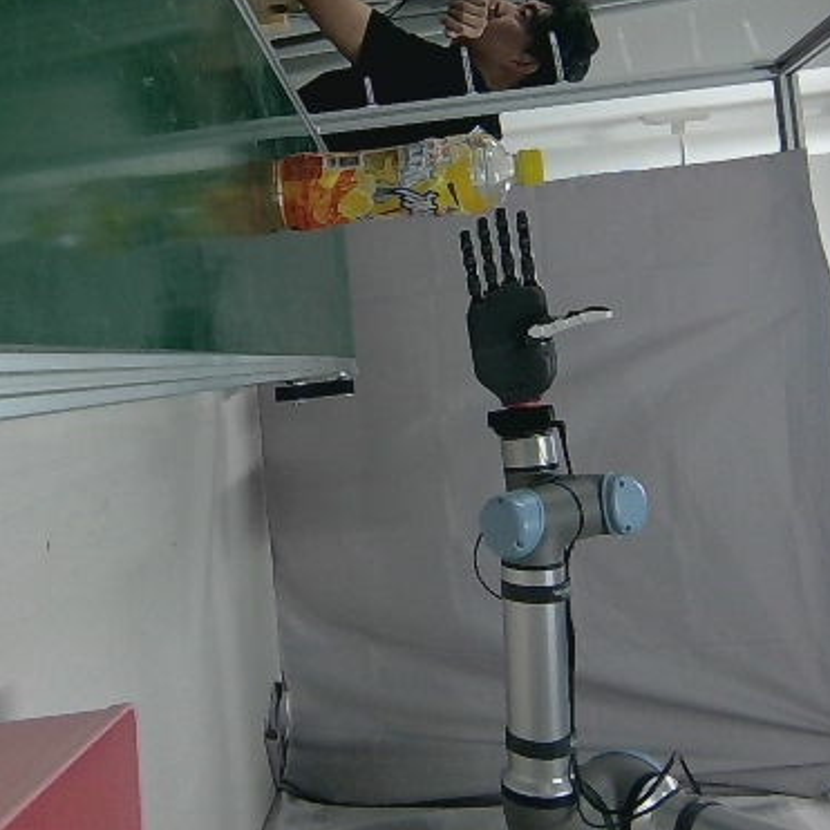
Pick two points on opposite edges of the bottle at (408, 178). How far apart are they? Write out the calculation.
Physical size ≈ 6.1 cm
Opposite edges: (406, 146), (412, 215)
Size in pixels = √((412 − 406)² + (215 − 146)²) = 69 px
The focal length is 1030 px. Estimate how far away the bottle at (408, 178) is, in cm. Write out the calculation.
Distance from the camera = focal length × physical size / size in pixels = 1030 × 6.1 / 69 = 91.1 cm
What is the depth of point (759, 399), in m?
1.659
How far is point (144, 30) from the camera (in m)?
0.471
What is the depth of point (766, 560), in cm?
164.4
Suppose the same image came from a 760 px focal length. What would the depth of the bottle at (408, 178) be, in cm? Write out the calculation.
Distance from the camera = focal length × physical size / size in pixels = 760 × 6.1 / 69 = 67.2 cm
